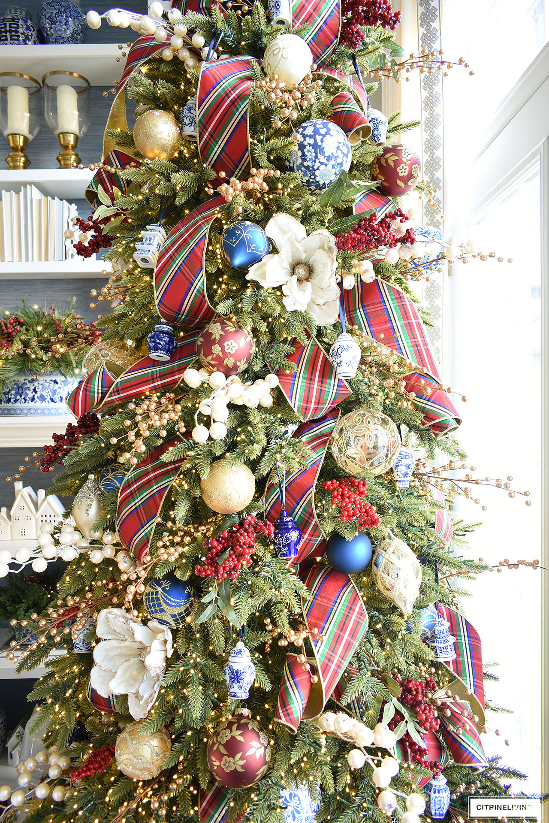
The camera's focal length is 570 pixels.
- Please tell me the depth of the white magnolia flower ornament at [130, 659] as seen from the camera. [m]
- Roughly 0.845 m.
- Please tell me the depth of the tartan ribbon loop at [328, 650] as seen from the camera. [m]
- Roughly 0.802 m.
- Please tell me the depth of the spot at pixel [358, 678] as seen from the camera. [m]
- Roughly 0.835 m.
- Please tell me the depth of the spot at pixel [161, 473] as seen from the camera. [m]
- Roughly 0.856 m.
- Please tell me the depth of the spot at pixel [279, 195] as seen from the camera. [m]
- Roughly 0.830 m.
- Please tell me the depth of the spot at pixel [272, 316] as seen from the camera. [m]
- Roughly 0.822 m.
